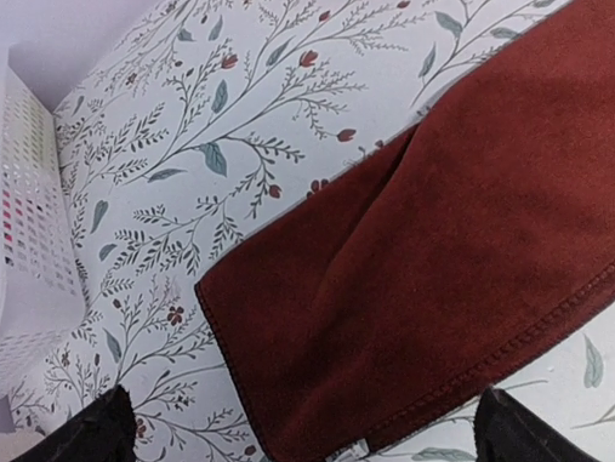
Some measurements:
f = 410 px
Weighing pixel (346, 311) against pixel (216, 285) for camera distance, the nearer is pixel (346, 311).
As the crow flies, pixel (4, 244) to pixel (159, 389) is 5.7 inches.
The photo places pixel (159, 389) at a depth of 10.2 inches.
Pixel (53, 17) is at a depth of 14.2 inches.
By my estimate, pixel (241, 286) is 9.6 inches from the camera.
